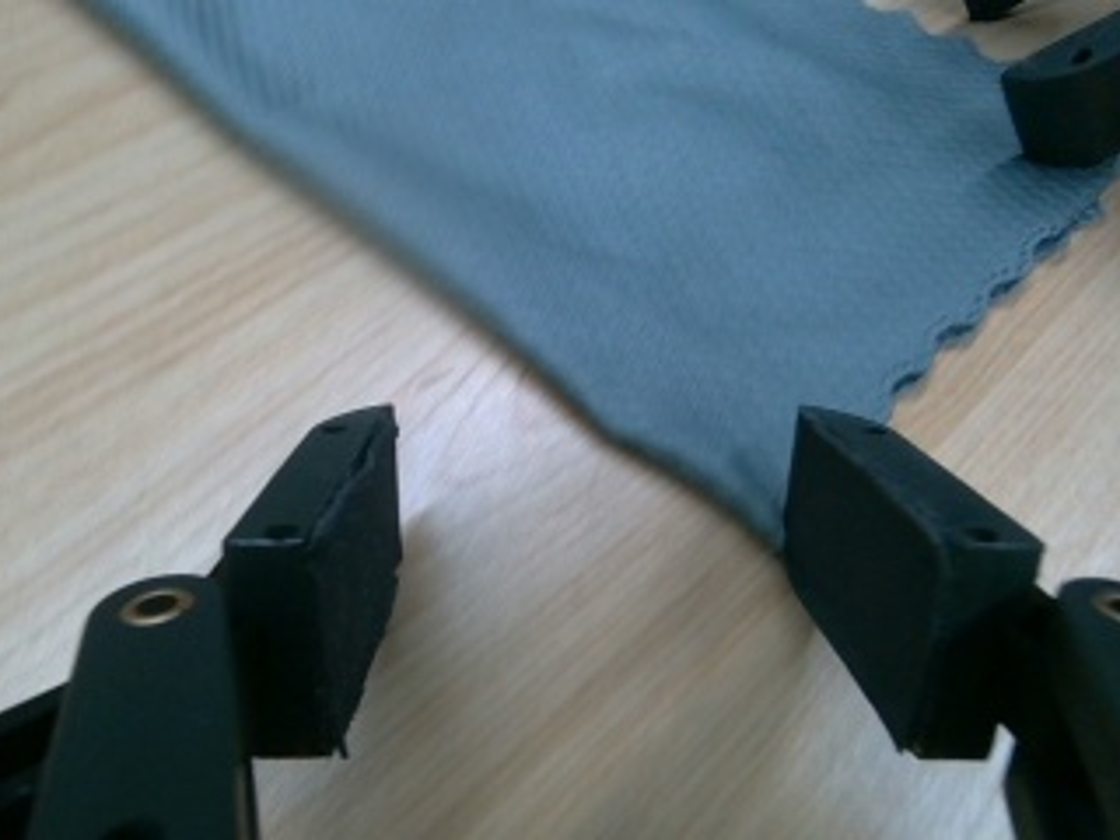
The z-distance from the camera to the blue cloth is 137 millimeters.
